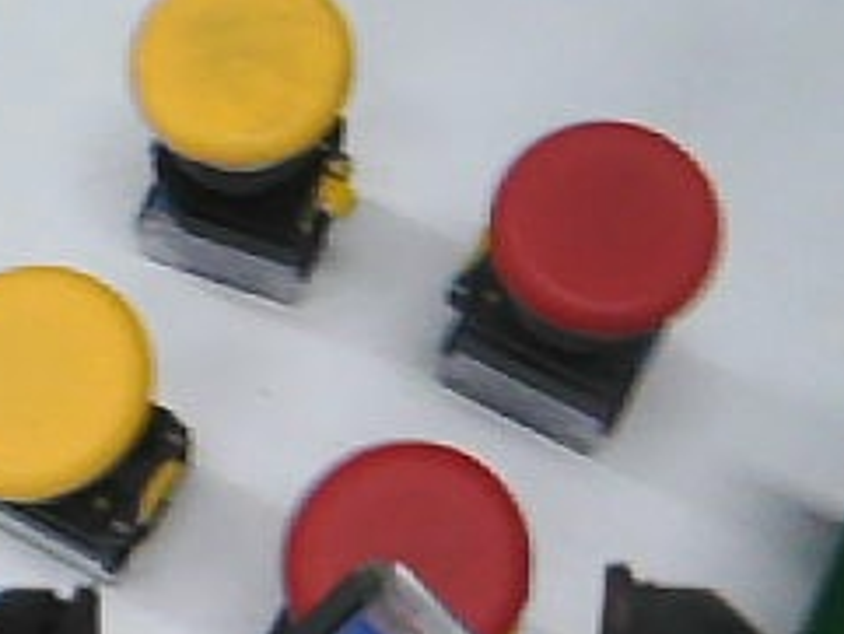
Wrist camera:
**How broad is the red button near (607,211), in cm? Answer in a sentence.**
Width-wise, the red button near (607,211) comes in at 3.7 cm.

